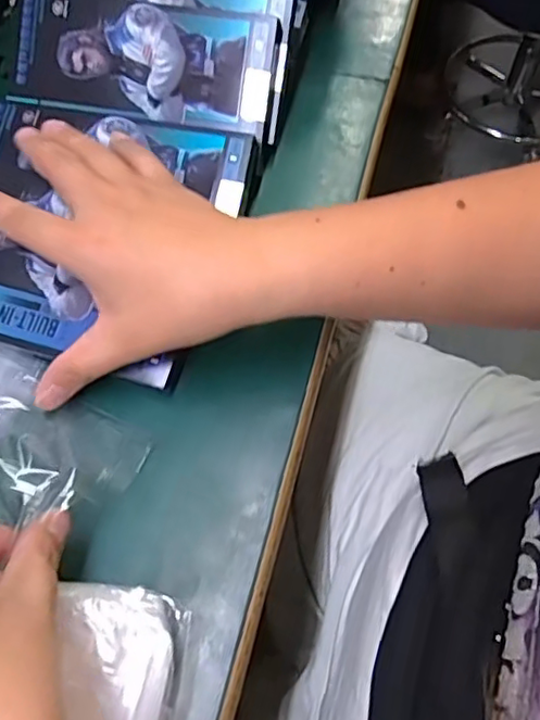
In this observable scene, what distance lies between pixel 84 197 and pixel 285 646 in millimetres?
394

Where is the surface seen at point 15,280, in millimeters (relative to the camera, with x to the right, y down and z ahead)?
(-133, -43, 345)

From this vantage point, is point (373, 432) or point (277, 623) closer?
point (373, 432)

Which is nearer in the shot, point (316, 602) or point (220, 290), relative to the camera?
point (220, 290)

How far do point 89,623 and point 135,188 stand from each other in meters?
0.192

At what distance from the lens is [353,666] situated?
1.156 feet

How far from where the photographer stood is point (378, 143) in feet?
1.415

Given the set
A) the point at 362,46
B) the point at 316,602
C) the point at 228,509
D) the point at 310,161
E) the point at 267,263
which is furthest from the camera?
the point at 316,602

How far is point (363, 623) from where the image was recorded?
0.362 meters

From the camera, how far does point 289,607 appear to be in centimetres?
55.3

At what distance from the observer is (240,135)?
376 millimetres

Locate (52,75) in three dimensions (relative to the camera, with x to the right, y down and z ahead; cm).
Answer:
(-13.5, -17.8, 39.4)

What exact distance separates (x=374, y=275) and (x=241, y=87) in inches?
6.55

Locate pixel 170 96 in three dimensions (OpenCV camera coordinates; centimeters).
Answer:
(-6.1, -16.2, 38.8)

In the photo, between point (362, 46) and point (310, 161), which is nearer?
point (310, 161)

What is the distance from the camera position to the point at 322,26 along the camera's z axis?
1.552 feet

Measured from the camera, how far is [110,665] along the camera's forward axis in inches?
10.81

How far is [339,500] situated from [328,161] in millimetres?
242

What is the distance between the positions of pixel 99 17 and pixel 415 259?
0.828ft

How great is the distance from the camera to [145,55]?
1.266 feet

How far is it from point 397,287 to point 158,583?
0.567 ft

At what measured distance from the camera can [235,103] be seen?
1.267 ft

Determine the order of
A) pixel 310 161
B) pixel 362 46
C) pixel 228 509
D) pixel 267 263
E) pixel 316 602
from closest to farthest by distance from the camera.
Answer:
pixel 267 263 → pixel 228 509 → pixel 310 161 → pixel 362 46 → pixel 316 602
